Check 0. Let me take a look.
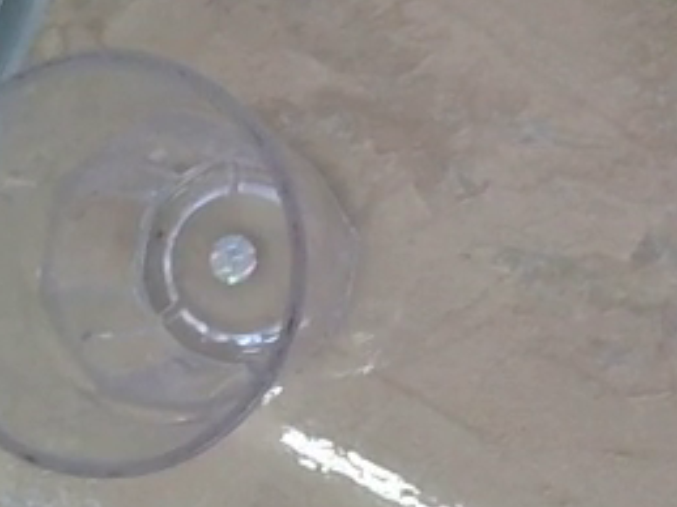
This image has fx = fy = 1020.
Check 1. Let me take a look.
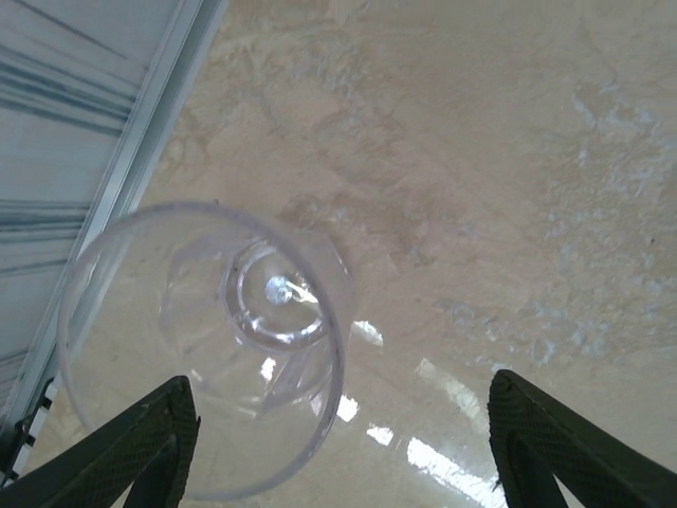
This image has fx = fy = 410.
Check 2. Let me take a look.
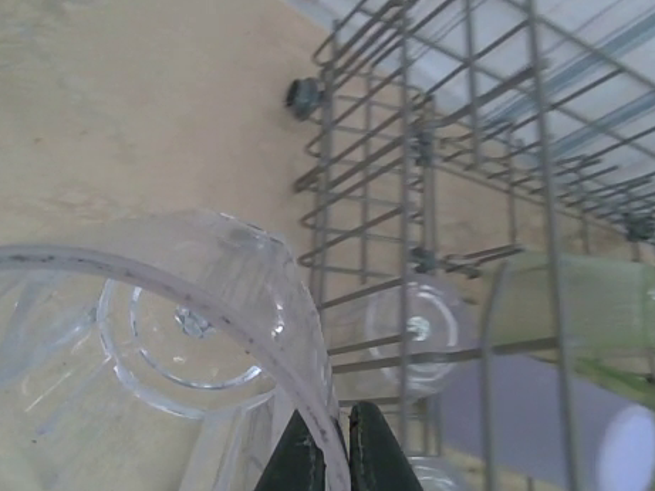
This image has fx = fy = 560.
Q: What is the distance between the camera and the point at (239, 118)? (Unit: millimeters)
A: 440
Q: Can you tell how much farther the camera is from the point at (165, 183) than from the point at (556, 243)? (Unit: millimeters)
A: 178
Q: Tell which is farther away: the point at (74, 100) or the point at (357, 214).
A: point at (357, 214)
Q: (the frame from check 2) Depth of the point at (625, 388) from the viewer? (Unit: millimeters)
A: 432
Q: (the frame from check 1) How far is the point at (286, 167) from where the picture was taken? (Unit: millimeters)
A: 193
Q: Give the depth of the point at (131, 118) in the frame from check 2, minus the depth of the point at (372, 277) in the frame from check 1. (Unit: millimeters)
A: 202
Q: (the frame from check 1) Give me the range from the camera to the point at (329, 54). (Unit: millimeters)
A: 184
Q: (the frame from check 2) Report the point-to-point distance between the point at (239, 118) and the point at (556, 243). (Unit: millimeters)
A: 294
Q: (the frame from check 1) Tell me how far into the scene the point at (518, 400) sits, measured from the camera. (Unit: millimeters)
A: 82
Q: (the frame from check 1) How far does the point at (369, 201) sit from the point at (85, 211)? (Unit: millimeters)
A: 190
